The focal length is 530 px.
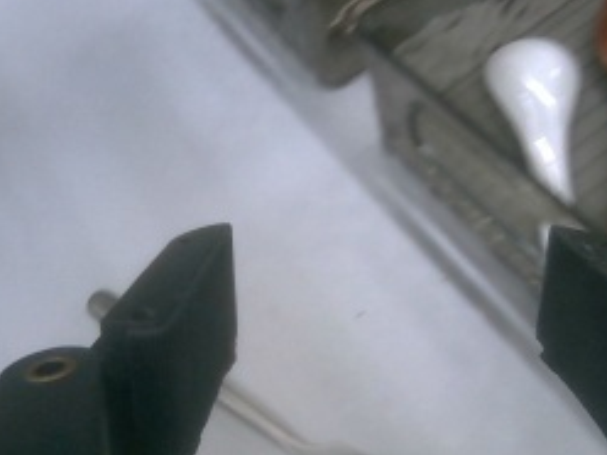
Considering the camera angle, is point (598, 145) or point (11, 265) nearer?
point (598, 145)

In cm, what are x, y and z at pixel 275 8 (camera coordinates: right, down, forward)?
(-1.4, -11.6, 28.2)

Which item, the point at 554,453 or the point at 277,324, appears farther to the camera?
the point at 277,324

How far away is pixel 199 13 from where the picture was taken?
34.5 centimetres

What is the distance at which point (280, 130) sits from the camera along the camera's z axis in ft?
0.943

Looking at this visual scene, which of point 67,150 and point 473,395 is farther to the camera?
point 67,150

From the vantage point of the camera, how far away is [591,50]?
0.261 metres

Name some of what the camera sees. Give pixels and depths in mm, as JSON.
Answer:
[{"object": "fork", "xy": [312, 451], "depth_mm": 211}, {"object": "white spoon", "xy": [542, 108], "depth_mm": 238}]

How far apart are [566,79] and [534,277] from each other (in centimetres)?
10.2

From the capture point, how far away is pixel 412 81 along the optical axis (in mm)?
187

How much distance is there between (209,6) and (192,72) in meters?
0.055

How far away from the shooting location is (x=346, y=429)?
0.212m

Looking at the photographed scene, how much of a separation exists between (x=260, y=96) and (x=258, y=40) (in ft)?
0.144

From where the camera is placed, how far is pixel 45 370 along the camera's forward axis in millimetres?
68

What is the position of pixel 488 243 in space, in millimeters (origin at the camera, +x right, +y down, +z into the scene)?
(80, 7, 224)

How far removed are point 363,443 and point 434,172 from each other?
0.116 m

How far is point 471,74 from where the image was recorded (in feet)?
0.891

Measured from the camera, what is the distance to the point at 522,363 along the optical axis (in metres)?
0.206
